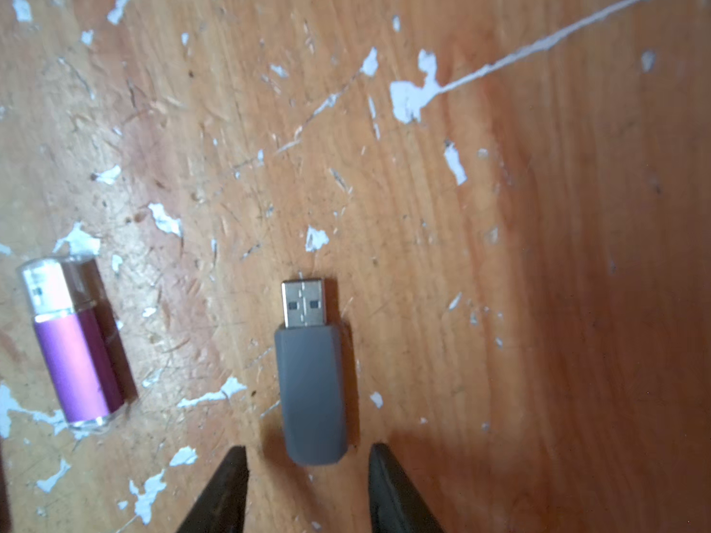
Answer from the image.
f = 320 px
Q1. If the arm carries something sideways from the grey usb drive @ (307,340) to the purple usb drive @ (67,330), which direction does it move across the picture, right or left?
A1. left

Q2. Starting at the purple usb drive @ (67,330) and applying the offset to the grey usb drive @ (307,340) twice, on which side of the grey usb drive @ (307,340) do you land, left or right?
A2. right

